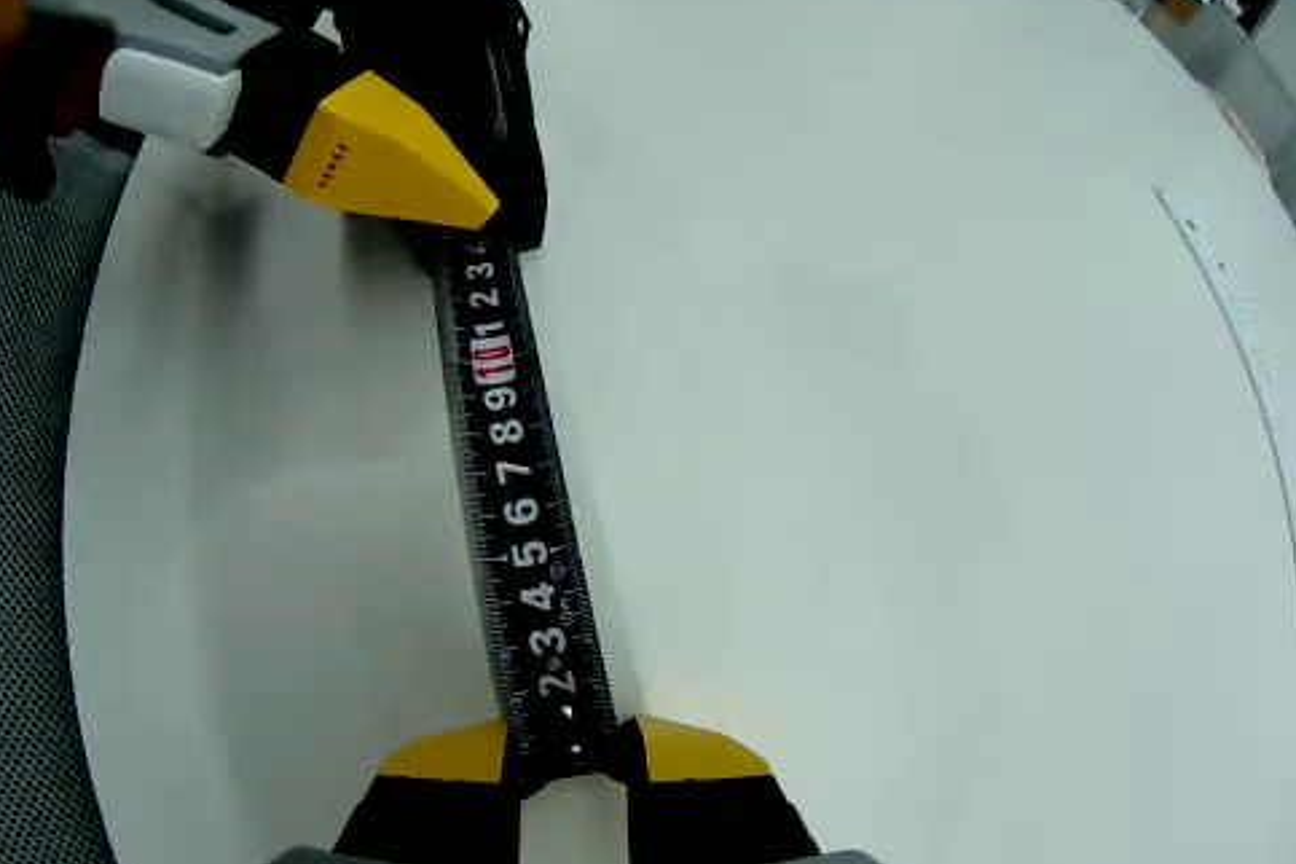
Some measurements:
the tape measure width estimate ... 2 cm
